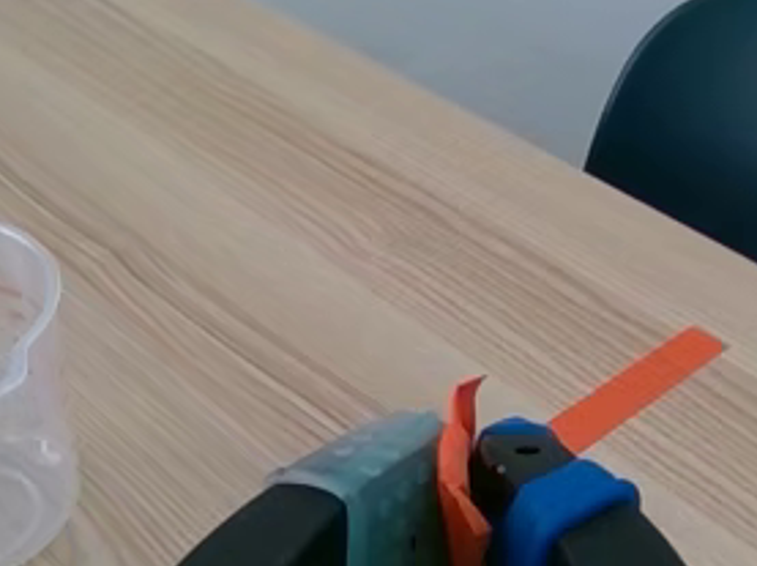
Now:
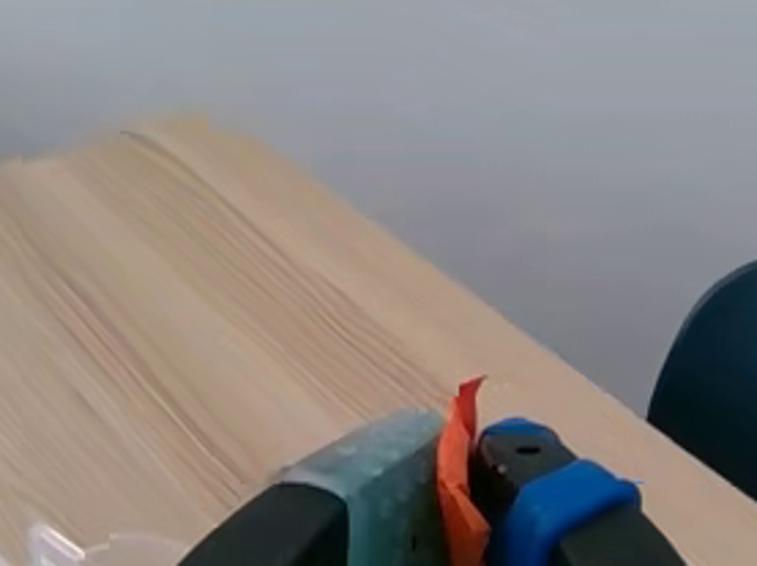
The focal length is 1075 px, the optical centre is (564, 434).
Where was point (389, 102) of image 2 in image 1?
out of view
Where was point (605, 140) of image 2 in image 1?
out of view
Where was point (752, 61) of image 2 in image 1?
out of view
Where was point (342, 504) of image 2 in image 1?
on the gripper
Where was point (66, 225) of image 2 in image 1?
out of view
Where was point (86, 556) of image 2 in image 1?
out of view
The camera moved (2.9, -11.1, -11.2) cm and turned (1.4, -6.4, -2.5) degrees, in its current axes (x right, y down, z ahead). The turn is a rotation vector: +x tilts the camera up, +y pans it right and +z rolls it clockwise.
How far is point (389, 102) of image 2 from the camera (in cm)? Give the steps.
Same point in image 1: out of view, so can't triangulate
Depth ≈ 112.0 cm
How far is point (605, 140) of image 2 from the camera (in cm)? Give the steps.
Same point in image 1: out of view, so can't triangulate
Depth ≈ 112.1 cm
